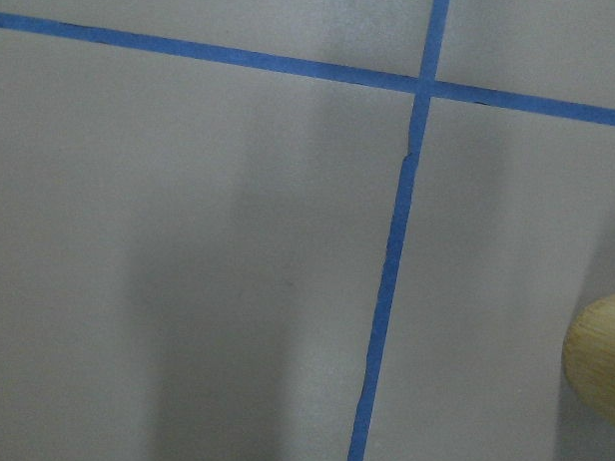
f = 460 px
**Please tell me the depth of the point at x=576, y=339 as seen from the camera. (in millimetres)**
approx. 284 millimeters

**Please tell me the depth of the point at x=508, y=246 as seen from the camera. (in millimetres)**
approx. 294 millimeters

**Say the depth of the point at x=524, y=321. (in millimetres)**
approx. 295 millimeters

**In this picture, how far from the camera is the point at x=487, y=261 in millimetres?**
approx. 295 millimeters

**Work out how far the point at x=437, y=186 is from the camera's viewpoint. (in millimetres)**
approx. 295 millimeters

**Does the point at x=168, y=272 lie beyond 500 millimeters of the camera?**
no

